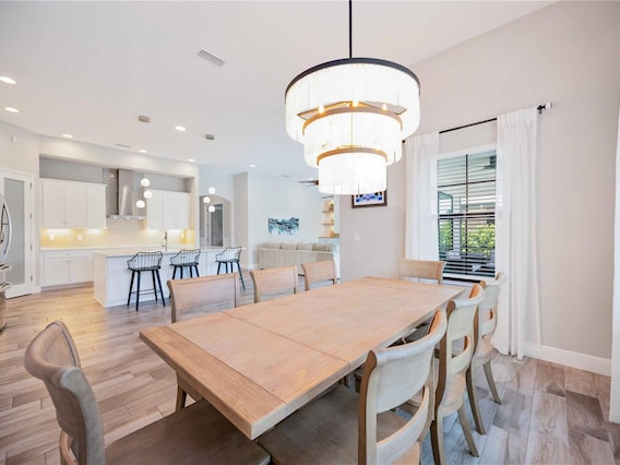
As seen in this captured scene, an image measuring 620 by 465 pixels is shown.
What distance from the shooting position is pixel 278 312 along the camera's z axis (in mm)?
1547

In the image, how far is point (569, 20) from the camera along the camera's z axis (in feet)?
7.60

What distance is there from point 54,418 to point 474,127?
4431 mm

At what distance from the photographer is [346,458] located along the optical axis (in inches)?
36.1

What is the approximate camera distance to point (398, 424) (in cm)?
108

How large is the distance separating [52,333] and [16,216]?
640 centimetres

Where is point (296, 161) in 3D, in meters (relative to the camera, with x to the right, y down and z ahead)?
(-0.35, -1.96, 7.49)

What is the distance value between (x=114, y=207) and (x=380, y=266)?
7.15 metres

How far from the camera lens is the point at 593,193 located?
222 cm

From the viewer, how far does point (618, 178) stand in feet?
5.53

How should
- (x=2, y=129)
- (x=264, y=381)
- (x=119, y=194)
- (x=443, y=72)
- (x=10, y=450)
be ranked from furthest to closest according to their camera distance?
(x=119, y=194) > (x=2, y=129) > (x=443, y=72) > (x=10, y=450) > (x=264, y=381)

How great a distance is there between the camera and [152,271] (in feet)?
16.1

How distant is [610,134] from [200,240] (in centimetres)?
959

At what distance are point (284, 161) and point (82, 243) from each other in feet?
17.8

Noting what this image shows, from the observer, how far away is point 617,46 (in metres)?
2.10

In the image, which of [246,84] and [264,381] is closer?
[264,381]

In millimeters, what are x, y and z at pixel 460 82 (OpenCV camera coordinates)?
(1703, -1695, 2992)

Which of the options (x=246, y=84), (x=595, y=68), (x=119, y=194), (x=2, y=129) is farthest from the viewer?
(x=119, y=194)

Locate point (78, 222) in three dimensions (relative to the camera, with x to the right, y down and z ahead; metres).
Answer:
(-5.39, -0.24, 6.60)

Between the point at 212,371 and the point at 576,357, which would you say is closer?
the point at 212,371

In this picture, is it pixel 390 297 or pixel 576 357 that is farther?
pixel 576 357

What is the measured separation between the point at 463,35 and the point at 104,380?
188 inches

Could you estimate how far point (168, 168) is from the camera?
7.64 metres
